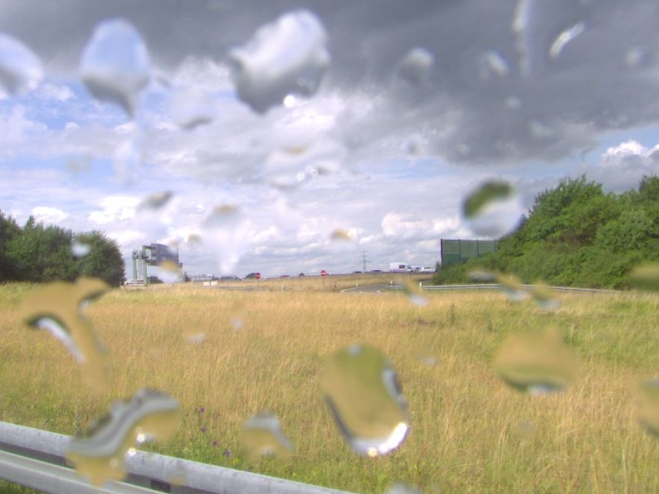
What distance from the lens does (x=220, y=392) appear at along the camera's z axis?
31.4 feet

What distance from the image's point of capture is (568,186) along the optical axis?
71780 mm

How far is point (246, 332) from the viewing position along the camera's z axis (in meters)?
19.2

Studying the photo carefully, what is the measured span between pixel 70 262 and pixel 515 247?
53747 mm

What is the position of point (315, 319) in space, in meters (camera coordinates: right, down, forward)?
(-0.51, 2.39, 21.78)

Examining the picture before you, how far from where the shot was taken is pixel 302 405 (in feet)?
29.3

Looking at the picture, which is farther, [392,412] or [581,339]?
[581,339]

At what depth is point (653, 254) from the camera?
5606cm

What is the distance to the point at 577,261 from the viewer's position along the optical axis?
59196 mm

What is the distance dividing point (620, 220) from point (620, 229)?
6.81ft

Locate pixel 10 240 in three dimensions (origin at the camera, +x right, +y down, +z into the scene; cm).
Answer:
(-3675, -85, 6975)

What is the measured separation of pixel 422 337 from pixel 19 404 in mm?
14768

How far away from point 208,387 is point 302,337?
370 inches

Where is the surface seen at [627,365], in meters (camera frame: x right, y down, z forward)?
(7.29, 2.90, 17.04)

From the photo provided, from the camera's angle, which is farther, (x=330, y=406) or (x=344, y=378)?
(x=344, y=378)

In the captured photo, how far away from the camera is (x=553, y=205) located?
72.2 m

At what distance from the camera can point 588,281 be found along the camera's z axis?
186ft

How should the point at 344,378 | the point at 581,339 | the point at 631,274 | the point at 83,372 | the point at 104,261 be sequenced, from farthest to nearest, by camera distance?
the point at 104,261, the point at 631,274, the point at 581,339, the point at 344,378, the point at 83,372

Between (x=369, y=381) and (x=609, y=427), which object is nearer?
(x=609, y=427)

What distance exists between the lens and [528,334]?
22.3 meters

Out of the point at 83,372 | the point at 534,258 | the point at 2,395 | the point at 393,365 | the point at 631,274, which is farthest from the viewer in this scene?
the point at 534,258

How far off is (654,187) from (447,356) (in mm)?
58009

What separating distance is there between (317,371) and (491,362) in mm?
6297
